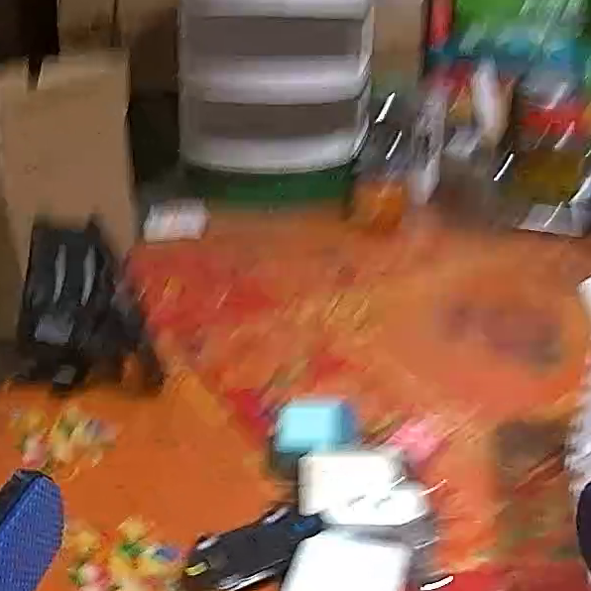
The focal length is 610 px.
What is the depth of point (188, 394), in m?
0.44
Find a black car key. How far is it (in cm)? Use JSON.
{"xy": [245, 552], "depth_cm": 28.2}
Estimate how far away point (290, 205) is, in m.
0.77
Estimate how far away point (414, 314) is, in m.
0.56
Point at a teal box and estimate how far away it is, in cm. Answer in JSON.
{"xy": [314, 425], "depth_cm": 36.2}
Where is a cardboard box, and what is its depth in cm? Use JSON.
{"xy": [12, 200], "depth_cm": 41.1}
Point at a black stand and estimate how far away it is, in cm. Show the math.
Position in the image: (66, 309)
Edge pixels: (85, 219), (91, 380)
Apparent size = √((91 - 85)² + (380 - 219)²) = 161 px
True size ≈ 12.1 cm
Depth = focal length · true size / apparent size = 610 · 12.1 / 161 = 45.8 cm
